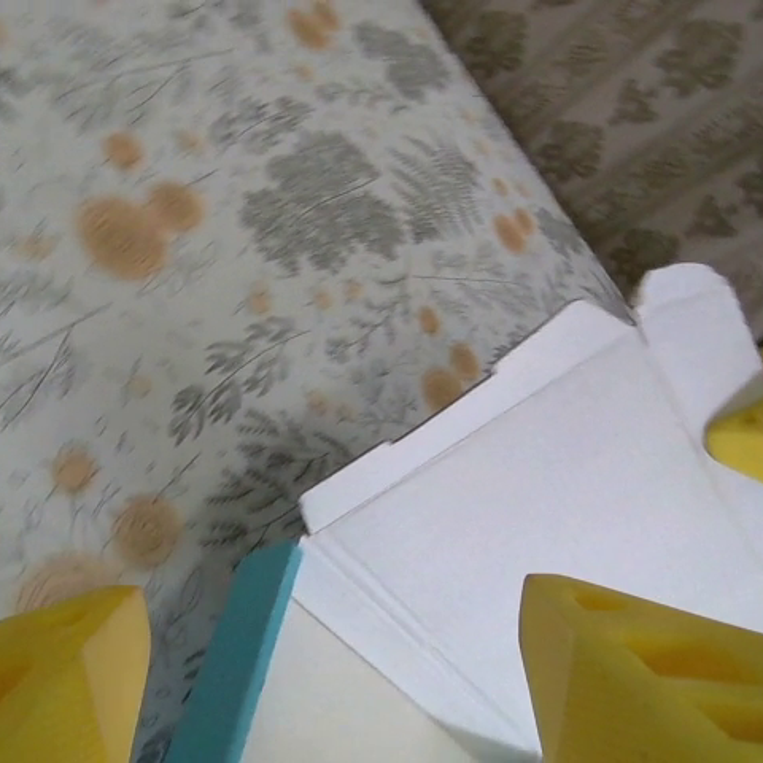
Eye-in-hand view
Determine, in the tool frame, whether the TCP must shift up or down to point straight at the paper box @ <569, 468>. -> down
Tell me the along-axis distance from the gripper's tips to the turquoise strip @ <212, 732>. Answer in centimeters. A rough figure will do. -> 5 cm
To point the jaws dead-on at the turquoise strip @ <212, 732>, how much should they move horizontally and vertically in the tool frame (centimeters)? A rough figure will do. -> left by 3 cm, down by 10 cm
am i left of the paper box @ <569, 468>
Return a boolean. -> true
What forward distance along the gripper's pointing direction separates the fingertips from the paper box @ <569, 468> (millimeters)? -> 110 mm
